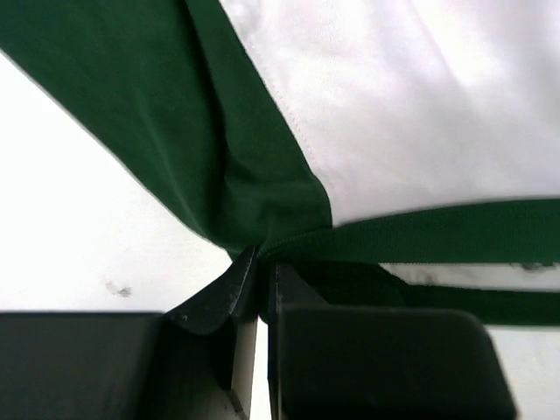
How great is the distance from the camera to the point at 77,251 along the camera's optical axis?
23.4 cm

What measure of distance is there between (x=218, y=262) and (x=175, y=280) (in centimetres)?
3.6

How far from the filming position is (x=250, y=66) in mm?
159

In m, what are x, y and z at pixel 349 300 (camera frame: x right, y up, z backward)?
(0.037, -0.043, -0.172)

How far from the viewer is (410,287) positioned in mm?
173

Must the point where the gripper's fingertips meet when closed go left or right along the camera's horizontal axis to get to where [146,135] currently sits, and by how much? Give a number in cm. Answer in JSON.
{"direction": "left", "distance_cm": 6.4}

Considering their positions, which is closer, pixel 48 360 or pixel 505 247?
pixel 48 360

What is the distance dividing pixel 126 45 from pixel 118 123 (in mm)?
42

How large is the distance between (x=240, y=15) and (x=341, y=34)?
0.045 m

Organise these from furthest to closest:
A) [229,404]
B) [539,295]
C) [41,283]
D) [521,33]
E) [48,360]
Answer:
[41,283], [539,295], [521,33], [229,404], [48,360]

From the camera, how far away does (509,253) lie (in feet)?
0.508

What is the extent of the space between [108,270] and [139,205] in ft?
0.204

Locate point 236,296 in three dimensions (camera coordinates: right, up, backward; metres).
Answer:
(-0.011, -0.021, -0.091)

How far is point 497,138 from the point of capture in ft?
0.501

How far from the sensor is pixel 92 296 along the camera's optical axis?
25.1 cm

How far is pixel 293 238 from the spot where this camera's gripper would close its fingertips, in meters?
0.028

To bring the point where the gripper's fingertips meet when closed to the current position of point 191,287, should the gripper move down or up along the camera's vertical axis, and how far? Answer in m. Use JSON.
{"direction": "down", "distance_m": 0.031}

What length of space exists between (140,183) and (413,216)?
152 millimetres

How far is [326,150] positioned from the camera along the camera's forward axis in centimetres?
17.0

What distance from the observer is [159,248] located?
21.9cm

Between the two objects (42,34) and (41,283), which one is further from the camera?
(41,283)

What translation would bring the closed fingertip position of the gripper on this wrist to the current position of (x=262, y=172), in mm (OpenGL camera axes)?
(-2, 39, -26)

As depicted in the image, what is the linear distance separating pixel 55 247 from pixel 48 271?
26 mm

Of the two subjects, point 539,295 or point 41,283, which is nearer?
point 539,295

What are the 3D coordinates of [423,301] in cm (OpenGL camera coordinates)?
(7.4, -4.3, -17.2)

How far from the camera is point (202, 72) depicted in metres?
0.165

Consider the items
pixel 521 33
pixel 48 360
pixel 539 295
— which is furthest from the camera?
pixel 539 295
